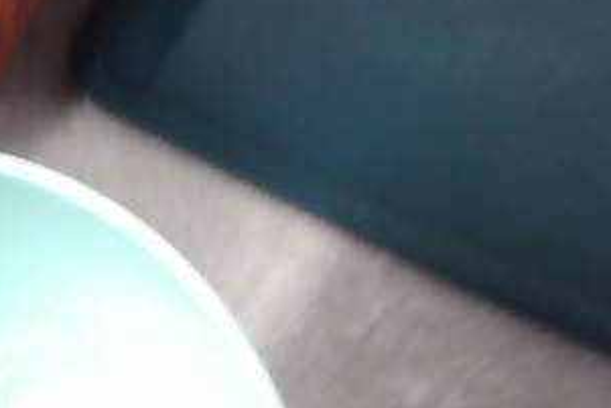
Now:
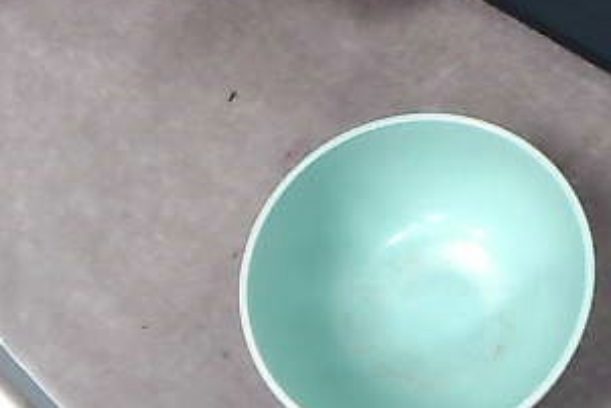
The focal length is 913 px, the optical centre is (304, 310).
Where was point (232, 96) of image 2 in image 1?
out of view
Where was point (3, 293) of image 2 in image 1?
out of view
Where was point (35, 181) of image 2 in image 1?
out of view
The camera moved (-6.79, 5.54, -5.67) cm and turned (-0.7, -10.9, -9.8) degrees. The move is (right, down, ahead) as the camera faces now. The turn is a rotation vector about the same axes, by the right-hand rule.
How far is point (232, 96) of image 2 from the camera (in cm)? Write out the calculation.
In image 1: out of view, so can't triangulate
Depth by eye ~ 41.9 cm
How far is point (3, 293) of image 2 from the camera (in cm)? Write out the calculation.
In image 1: out of view, so can't triangulate
Depth by eye ~ 42.5 cm
